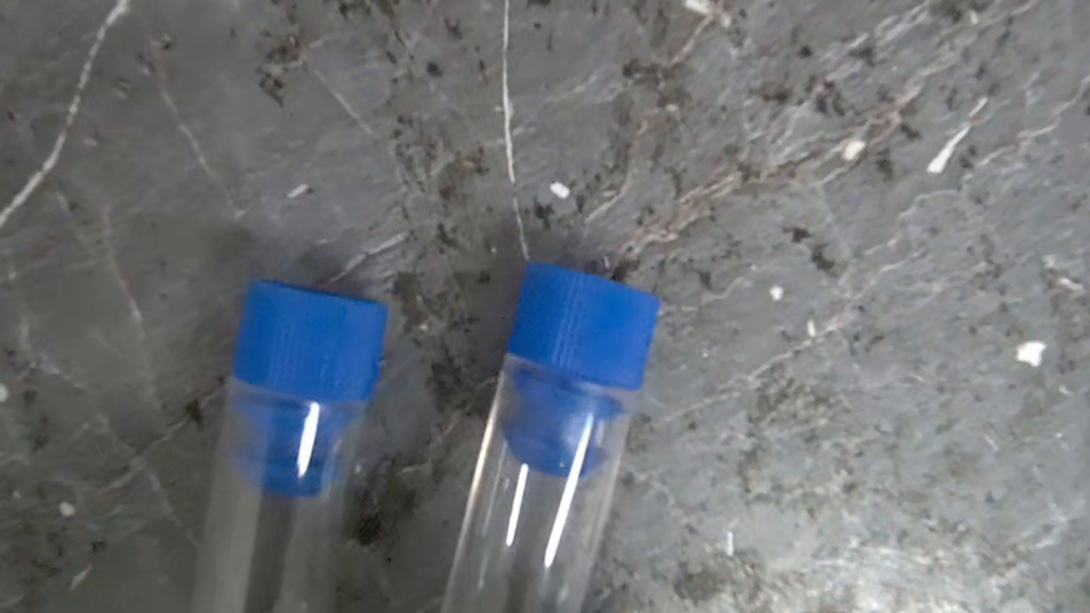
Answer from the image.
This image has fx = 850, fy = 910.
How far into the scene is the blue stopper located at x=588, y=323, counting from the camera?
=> 9.3 cm
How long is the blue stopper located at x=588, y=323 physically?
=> 1.6 cm
